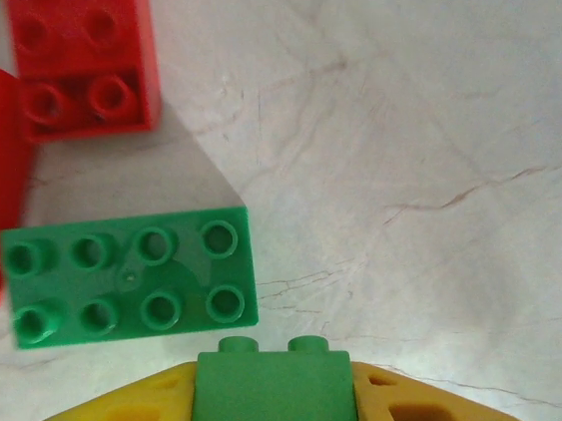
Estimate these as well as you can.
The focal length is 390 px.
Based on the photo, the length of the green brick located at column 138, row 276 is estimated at six centimetres.
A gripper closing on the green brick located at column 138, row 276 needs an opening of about three centimetres.
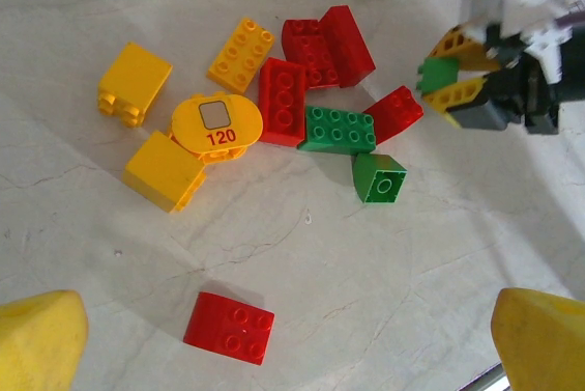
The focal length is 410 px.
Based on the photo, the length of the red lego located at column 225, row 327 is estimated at five centimetres.
